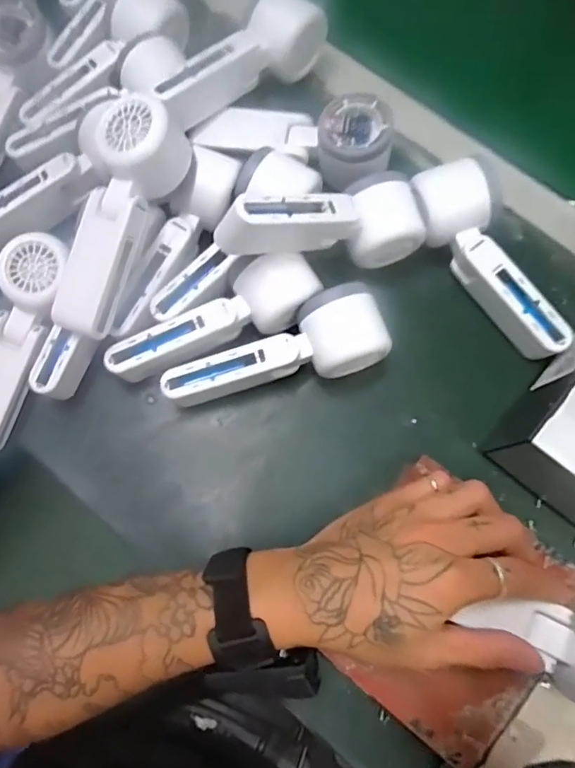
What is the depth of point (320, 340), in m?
0.371
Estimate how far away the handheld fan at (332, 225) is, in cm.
38.3
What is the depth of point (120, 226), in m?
0.360
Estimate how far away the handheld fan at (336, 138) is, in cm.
43.9
